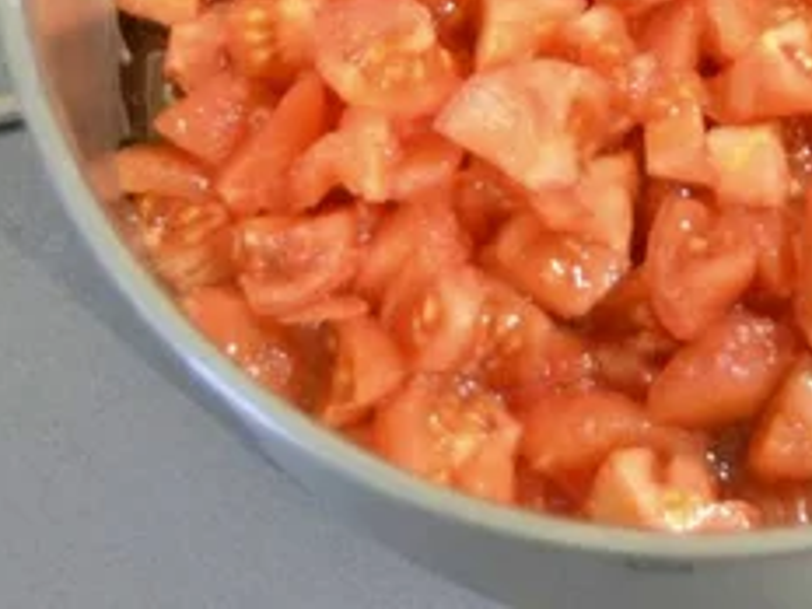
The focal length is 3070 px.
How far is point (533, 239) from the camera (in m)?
0.525
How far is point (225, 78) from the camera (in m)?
0.547
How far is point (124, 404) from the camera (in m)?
0.555
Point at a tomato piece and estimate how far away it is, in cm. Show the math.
Pixel: (530, 120)
Opposite edges: (439, 120), (610, 120)
Apparent size = 610 - 439 = 171 px
Physical size ≈ 2.9 cm
Depth = focal length · physical size / apparent size = 3070 · 2.9 / 171 = 52.1 cm
